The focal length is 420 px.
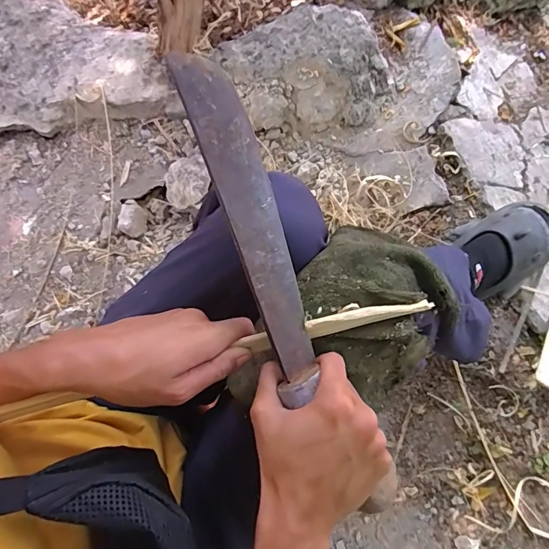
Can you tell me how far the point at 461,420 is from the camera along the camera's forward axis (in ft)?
2.718

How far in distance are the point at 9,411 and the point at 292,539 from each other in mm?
245

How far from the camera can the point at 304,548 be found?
0.983ft

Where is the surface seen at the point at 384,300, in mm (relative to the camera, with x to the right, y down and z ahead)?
(94, 22, 362)

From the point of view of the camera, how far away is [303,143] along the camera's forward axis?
978mm

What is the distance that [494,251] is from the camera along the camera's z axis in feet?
2.531

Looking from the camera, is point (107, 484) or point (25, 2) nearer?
point (107, 484)

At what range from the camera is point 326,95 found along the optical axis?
3.002ft

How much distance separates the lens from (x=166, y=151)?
1056mm

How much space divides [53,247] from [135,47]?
21.12 inches

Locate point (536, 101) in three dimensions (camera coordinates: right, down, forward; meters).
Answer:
(0.636, -0.419, 1.028)

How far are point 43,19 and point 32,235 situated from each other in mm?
587

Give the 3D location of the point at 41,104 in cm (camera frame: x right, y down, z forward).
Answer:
(-59.6, -43.4, 108.7)

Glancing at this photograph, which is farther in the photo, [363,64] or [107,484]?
[363,64]

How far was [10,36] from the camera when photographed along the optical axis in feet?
3.792

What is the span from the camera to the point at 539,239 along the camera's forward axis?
2.550 ft

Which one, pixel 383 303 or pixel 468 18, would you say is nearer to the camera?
pixel 383 303

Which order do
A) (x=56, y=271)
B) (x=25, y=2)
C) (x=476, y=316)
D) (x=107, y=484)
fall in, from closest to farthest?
(x=107, y=484) → (x=476, y=316) → (x=56, y=271) → (x=25, y=2)

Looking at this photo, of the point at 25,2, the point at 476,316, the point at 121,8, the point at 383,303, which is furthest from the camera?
the point at 121,8

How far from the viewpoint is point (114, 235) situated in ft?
3.341

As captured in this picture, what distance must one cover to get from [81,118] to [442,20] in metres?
0.937

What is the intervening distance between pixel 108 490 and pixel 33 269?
899 mm

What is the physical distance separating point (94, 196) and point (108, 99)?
0.239 m
